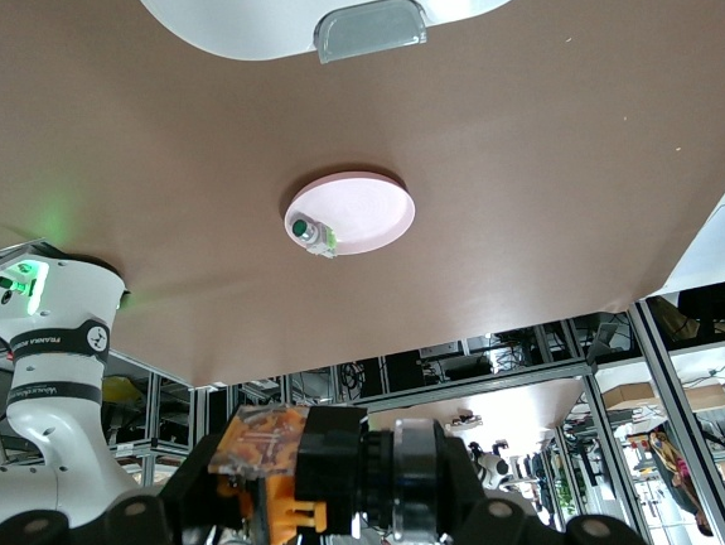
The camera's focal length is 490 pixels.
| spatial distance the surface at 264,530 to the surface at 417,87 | 48.1 cm |
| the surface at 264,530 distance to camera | 12.8 cm |
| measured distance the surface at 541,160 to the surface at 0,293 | 79.2 cm |
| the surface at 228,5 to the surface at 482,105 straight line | 35.9 cm |
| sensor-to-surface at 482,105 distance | 55.4 cm |
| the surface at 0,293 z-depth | 71.0 cm |
